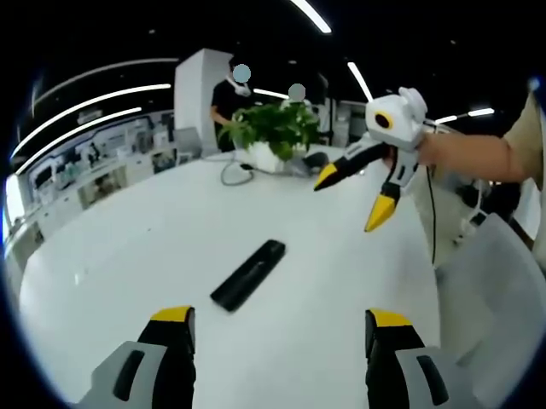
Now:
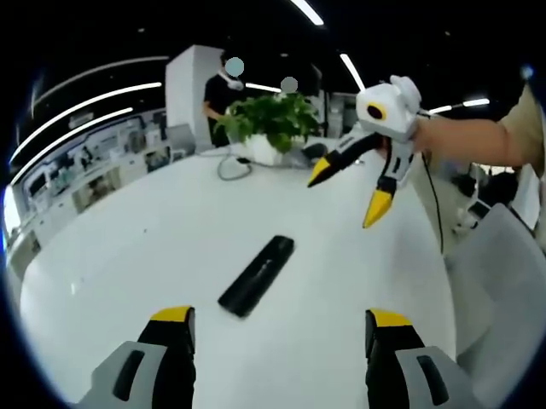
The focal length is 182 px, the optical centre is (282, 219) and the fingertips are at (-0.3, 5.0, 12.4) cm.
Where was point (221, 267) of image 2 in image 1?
[217, 266]
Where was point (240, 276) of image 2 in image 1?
[232, 274]
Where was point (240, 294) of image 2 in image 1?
[231, 290]
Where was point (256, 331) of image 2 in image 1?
[252, 331]
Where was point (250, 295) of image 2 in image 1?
[241, 292]
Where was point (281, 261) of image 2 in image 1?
[273, 263]
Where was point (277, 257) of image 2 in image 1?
[269, 260]
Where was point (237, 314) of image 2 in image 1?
[227, 309]
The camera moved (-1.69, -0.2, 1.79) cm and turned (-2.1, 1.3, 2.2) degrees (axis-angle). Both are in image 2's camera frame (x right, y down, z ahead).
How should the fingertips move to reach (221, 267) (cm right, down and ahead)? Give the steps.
Match in image 1: (217, 266)
Lens distortion: small
Corrected for the turn = (217, 266) rotated by (2.1, -1.3, -2.2) degrees = (215, 262)
Shift in x = 215 - 221 = -6 px, too small to triangulate
Depth by eye ≈ 25.4 cm
Right of the camera ≈ -9.1 cm
Down from the camera ≈ 7.3 cm
From the fingertips = (right, down, depth) - fingertips = (-9.1, 7.3, 25.4) - (-0.3, 5.0, 12.4) = (-8.8, 2.3, 13.0) cm
If I closed now, would that point be between the fingertips? no
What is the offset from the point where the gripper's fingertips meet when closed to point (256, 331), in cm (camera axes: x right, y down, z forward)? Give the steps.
Match in image 1: (252, 331)
Lens distortion: too large to triangulate
Depth by eye ≈ 17.2 cm
Right of the camera ≈ -2.9 cm
Down from the camera ≈ 12.5 cm
From the fingertips = (right, down, depth) - fingertips = (-2.9, 12.5, 17.2) - (-0.3, 5.0, 12.4) = (-2.6, 7.5, 4.8) cm
If I closed now, would that point be between the fingertips? no
